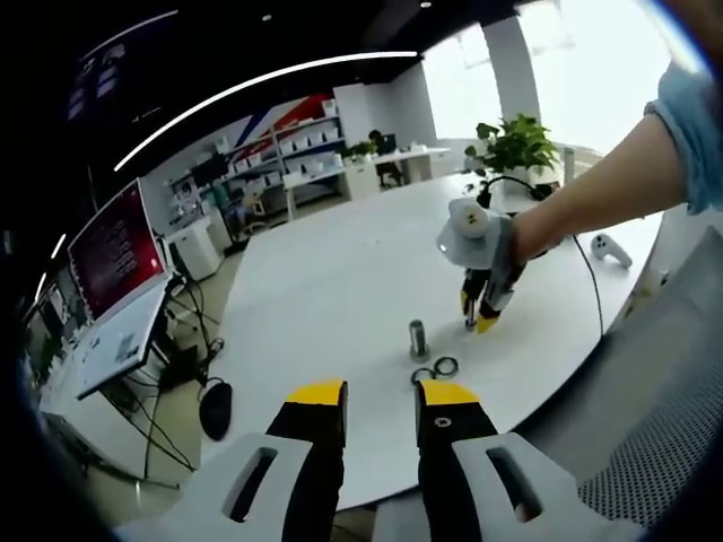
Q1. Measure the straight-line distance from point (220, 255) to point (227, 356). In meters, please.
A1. 3.752 meters or so.

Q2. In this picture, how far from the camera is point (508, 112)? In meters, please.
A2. Looks like 1.975 meters.

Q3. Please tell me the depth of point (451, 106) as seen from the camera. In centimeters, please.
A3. 294.8 centimeters, roughly.

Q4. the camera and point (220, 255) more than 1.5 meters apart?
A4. Yes.

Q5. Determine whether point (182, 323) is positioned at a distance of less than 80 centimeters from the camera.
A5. No.

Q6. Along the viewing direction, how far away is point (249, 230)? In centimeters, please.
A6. 400.6 centimeters from the camera.

